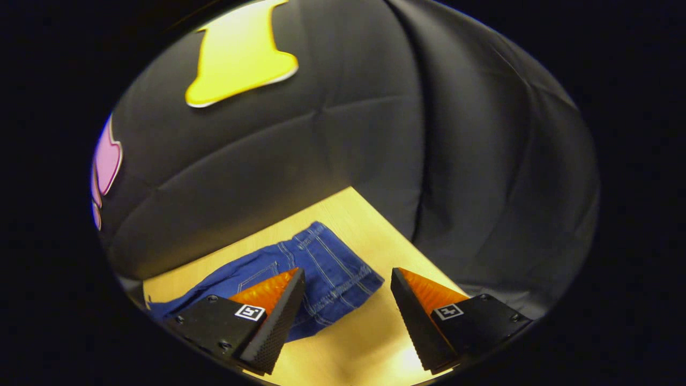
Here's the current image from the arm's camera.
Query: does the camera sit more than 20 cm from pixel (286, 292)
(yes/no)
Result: No
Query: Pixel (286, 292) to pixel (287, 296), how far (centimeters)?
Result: About 0.5 cm apart.
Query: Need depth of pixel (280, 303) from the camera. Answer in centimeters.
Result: Close to 8.1 cm.
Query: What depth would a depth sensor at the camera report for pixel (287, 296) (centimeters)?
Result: I'd say 9.1 cm.
